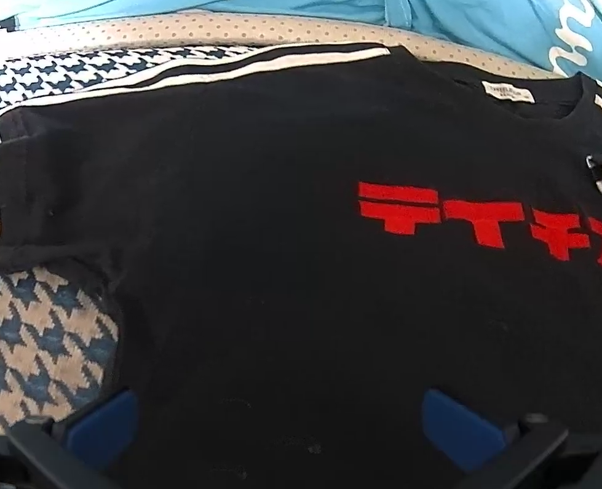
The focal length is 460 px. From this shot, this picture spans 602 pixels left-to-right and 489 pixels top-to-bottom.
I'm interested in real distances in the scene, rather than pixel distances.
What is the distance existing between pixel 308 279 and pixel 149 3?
0.883 ft

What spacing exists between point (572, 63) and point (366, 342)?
12.52 inches

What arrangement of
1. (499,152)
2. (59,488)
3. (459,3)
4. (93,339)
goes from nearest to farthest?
(59,488) < (93,339) < (499,152) < (459,3)

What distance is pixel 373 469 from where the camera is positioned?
0.493ft

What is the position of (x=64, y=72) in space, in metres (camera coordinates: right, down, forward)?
(-0.168, -0.127, 0.282)

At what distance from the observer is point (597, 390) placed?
173 millimetres

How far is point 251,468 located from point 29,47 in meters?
0.34

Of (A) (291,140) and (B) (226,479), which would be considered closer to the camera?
(B) (226,479)

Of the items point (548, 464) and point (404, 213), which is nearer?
point (548, 464)

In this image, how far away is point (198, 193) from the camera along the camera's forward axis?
212 mm

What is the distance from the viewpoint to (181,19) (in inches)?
12.11

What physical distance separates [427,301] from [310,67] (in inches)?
6.71

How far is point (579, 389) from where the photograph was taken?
17.3 cm

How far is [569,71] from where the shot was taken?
324mm

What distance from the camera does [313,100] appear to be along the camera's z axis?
0.26 m

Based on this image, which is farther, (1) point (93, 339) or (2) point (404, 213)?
(2) point (404, 213)

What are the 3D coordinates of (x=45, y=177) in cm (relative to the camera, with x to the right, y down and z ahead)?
(-12.6, -3.6, 20.2)

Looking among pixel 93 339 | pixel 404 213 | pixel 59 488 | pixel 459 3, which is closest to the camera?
pixel 59 488

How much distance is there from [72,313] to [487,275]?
189 mm

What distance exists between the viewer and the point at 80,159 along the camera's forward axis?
0.22 m

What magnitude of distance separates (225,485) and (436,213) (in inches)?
6.15

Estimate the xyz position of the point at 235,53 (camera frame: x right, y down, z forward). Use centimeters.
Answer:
(-4.5, -13.6, 30.3)

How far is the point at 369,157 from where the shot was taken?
235 millimetres
